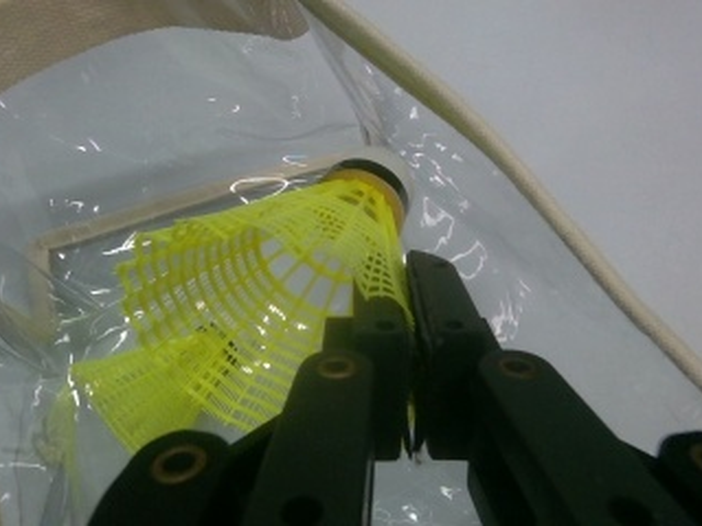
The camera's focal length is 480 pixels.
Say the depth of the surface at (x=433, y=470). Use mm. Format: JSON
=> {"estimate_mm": 265}
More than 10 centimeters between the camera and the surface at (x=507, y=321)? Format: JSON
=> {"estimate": true}
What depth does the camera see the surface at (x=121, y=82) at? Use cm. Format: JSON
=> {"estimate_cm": 30}
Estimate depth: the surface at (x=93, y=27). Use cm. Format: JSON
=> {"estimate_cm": 19}
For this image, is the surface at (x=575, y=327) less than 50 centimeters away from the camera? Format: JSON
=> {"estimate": true}
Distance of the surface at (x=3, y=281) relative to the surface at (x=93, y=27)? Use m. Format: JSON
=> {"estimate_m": 0.14}
